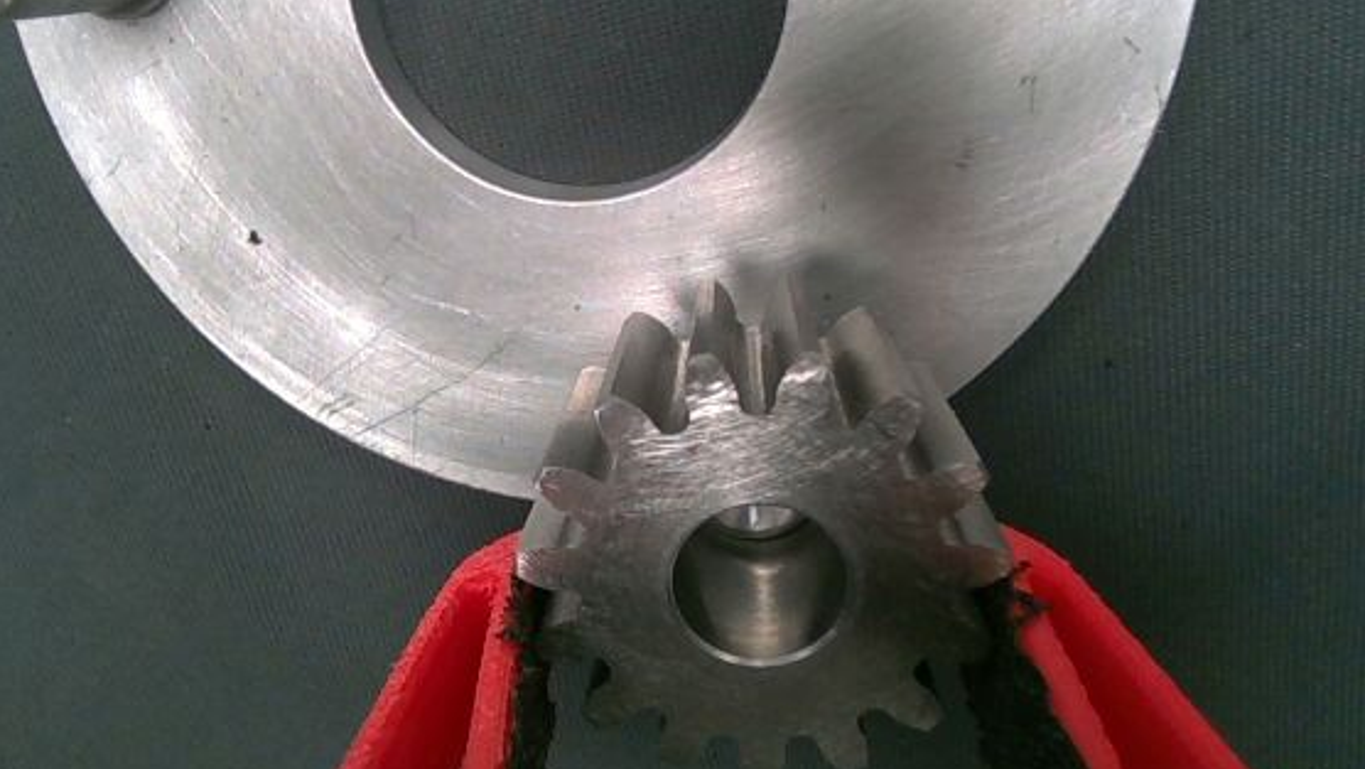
From the image, the width of the planetary gear is estimated at 37 mm.
The planetary gear appears at a camera distance of 86 mm.
